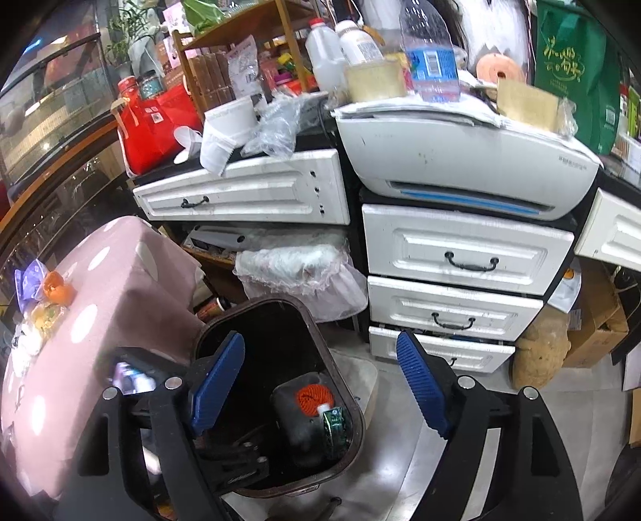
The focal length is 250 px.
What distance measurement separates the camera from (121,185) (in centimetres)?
101.7

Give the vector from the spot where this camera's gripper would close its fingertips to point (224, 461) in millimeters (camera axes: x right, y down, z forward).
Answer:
(-74, 108, 4)

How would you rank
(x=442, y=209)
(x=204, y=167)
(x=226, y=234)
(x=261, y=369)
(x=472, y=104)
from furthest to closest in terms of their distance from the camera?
(x=226, y=234), (x=261, y=369), (x=204, y=167), (x=442, y=209), (x=472, y=104)

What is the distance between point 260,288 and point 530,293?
0.682 meters

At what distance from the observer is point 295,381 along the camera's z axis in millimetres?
577

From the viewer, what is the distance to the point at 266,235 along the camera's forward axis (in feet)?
2.322

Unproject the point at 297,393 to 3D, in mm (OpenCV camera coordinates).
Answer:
(-58, 295, 530)

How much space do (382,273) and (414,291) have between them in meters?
0.080

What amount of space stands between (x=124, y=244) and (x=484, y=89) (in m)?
0.706

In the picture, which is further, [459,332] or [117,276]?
[459,332]

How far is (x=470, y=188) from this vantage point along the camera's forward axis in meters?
0.289

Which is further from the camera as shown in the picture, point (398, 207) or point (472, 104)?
point (398, 207)

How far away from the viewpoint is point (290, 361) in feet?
1.758

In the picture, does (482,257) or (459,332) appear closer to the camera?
(482,257)

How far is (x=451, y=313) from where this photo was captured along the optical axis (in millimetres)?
504

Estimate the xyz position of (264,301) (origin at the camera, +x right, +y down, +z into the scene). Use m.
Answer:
(-0.095, 0.053, 0.399)

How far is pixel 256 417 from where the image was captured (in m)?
0.453

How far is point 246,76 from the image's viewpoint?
47.2 cm

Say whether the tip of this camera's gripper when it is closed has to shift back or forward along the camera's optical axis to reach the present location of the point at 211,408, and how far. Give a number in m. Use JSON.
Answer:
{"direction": "back", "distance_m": 0.060}

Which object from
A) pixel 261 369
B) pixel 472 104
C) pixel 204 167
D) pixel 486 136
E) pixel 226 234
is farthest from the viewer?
pixel 226 234

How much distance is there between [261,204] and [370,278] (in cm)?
28.8

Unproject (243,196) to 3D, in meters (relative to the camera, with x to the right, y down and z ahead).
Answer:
(-0.168, -0.156, 0.491)

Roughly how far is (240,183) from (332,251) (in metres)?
0.245

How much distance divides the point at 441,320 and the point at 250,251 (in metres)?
0.541

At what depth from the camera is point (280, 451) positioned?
16.79 inches

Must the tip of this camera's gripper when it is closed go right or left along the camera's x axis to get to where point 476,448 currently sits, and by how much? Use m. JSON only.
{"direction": "right", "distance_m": 0.040}

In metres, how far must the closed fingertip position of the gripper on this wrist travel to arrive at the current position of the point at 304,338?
0.349
